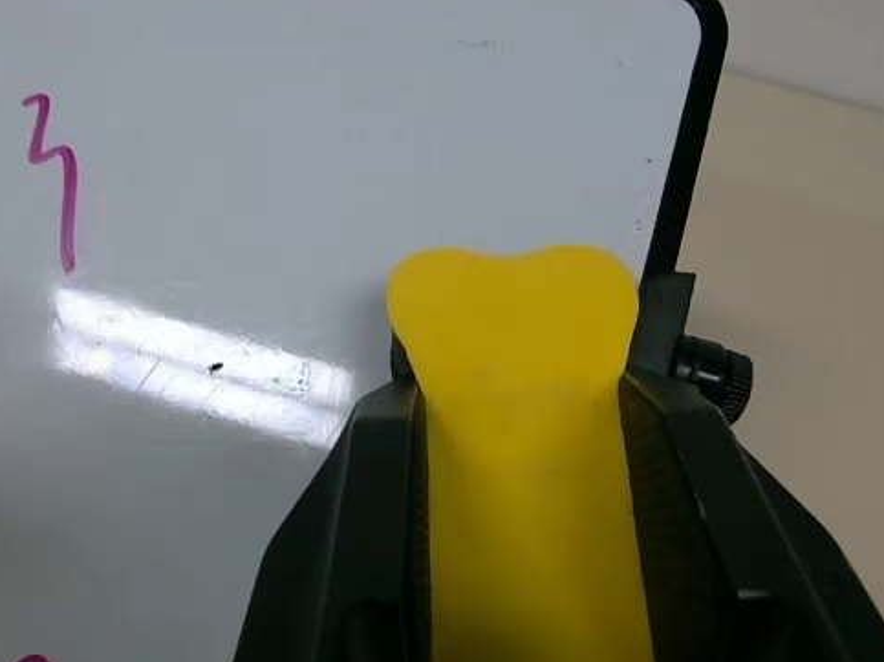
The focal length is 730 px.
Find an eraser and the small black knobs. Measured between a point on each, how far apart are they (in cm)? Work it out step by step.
Eraser: pixel (517, 445), depth ≈ 9.4 cm
Small black knobs: pixel (714, 373), depth ≈ 12.2 cm
Difference in the image plane ≈ 3.7 cm
Depth difference = 12.2 - 9.4 = 2.8 cm
Total distance = √(difference in the image plane² + depth difference²) = √(3.7² + 2.8²) = 4.6 cm
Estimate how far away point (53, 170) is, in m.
0.140
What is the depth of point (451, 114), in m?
0.143
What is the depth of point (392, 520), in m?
0.066
